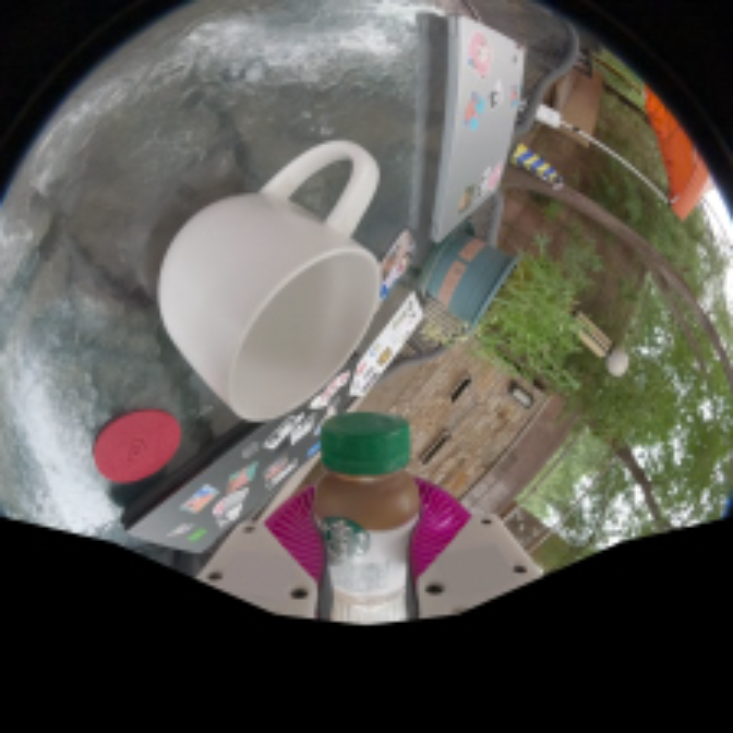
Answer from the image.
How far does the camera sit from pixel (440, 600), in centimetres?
9.9 centimetres, roughly.
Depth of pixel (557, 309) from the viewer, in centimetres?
Somewhere near 33.4 centimetres.
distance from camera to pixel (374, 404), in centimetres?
Maybe 345.4 centimetres.
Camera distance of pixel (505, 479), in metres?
Pixel (505, 479) sits about 2.966 metres away.
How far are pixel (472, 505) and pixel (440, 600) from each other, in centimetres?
About 365.3 centimetres.
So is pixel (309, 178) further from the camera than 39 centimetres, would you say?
no
